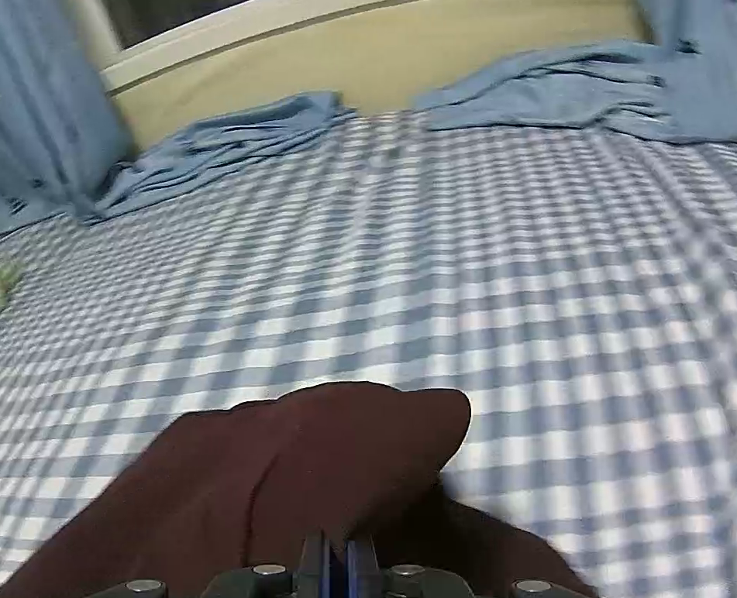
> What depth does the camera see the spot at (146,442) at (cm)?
Approx. 48.1 centimetres.
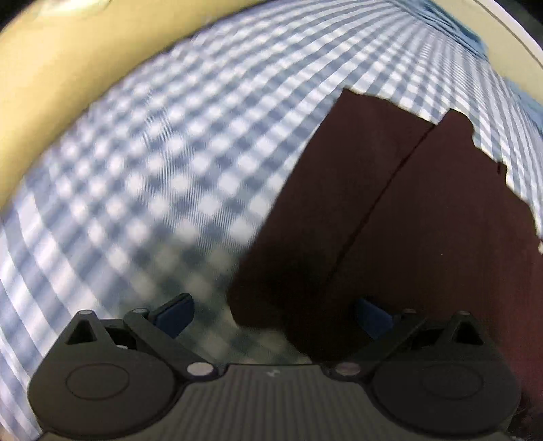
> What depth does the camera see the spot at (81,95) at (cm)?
Approx. 17.0 centimetres.
